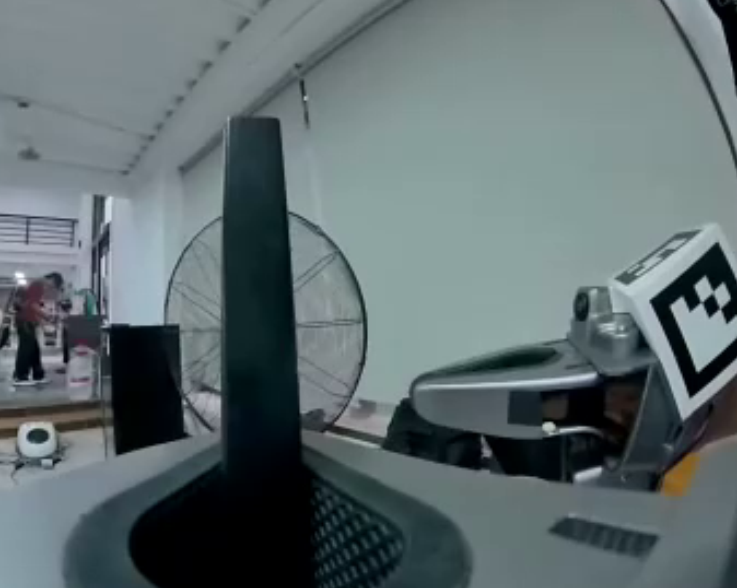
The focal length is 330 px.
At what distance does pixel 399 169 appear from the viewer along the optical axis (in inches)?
60.93

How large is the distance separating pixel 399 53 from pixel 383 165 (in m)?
0.58

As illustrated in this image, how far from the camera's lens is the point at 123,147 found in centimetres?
263.4

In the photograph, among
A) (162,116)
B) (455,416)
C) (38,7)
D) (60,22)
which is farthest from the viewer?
(162,116)

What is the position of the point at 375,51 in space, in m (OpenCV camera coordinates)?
(0.108, -1.273, 1.541)

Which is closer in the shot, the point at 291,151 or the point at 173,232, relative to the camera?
the point at 291,151

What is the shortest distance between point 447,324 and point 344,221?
0.74 m

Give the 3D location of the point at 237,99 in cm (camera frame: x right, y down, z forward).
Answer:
(-87.3, -142.2, 201.4)

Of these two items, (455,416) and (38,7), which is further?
(38,7)

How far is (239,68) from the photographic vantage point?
1.76 meters

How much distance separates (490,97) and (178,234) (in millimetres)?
2809

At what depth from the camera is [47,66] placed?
1262 millimetres

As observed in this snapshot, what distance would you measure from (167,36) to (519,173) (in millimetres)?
2197

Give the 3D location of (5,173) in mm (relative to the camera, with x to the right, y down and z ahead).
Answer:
(-3844, -1319, 2030)

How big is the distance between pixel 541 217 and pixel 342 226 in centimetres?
94.8

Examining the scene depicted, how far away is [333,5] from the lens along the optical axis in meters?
1.42

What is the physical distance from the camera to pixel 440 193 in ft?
4.76

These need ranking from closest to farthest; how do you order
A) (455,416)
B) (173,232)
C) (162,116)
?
(455,416) < (162,116) < (173,232)

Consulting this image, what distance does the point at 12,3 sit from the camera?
2.328 ft

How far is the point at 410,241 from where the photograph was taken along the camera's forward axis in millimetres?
1555

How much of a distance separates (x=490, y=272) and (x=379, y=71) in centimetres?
113.7

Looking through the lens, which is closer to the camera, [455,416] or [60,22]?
[455,416]

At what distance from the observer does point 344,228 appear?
69.14 inches
